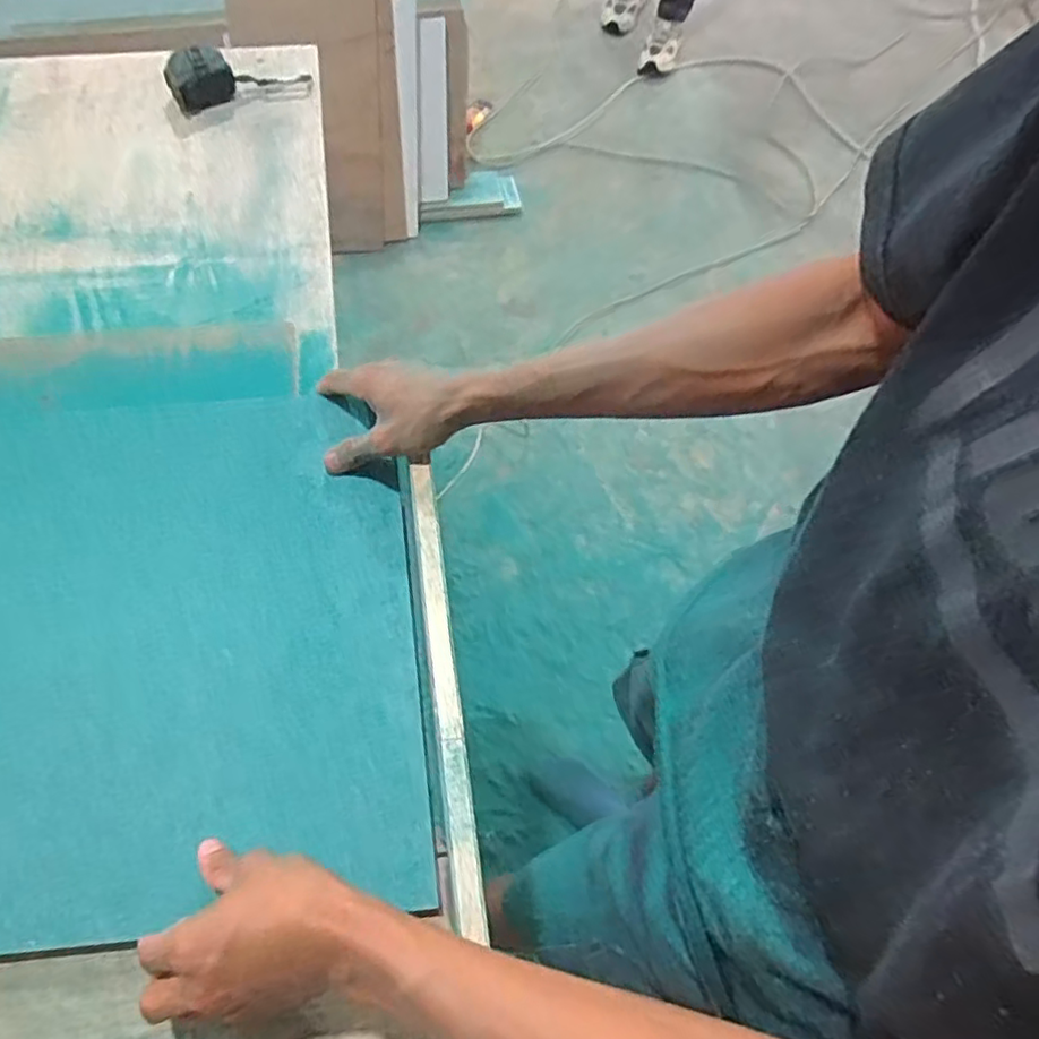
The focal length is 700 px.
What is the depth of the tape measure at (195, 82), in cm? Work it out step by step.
Opposite edges: (185, 48), (210, 110)
Real span ≈ 7.8 cm
Apparent span = √((210 − 185)² + (110 − 48)²) = 67 px
Distance = focal length × real span ÷ apparent span = 700 × 7.8 ÷ 67 = 81.5 cm
